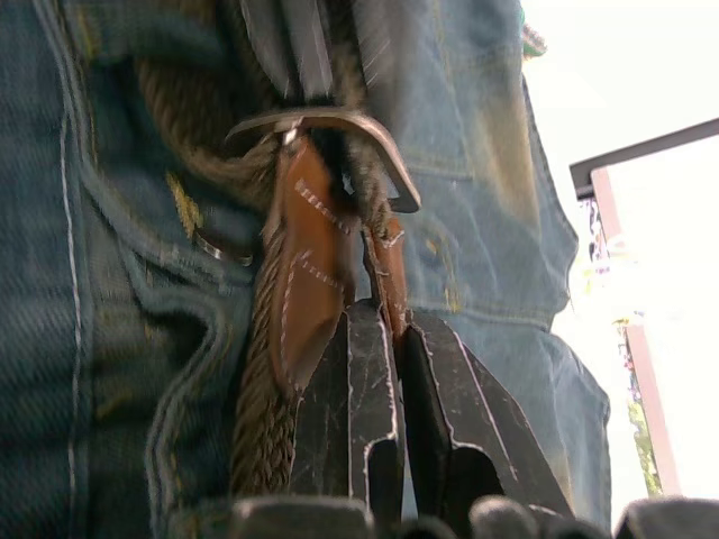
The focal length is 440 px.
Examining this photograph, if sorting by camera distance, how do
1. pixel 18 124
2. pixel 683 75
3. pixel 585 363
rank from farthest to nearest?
pixel 683 75 → pixel 585 363 → pixel 18 124

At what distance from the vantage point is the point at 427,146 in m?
0.237

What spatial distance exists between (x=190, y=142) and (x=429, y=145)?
0.159m

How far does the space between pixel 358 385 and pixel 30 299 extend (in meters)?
0.063

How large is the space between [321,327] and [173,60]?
74 mm

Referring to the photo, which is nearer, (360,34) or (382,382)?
(382,382)

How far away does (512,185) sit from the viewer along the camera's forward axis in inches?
12.26

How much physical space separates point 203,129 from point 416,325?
0.071 m

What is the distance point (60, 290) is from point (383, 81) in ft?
0.255

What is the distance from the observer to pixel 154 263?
0.098m

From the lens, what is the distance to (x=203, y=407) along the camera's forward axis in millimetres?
96

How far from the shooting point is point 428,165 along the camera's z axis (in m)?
0.233

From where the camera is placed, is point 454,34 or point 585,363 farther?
point 585,363

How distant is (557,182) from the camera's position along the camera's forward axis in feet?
1.581

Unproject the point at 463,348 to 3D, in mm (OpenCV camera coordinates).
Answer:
(18, 14, 78)

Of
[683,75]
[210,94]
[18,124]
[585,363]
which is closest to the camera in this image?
[18,124]

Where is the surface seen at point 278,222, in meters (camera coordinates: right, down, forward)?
(-0.017, -0.010, 0.095)

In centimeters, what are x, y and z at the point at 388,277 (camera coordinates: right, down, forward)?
(0.6, 0.1, 9.6)

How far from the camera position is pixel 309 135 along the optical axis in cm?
9.8

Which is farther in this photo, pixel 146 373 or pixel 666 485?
pixel 666 485

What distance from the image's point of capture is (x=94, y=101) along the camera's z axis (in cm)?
9.7

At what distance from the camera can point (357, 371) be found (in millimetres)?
69

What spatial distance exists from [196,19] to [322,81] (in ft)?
0.140
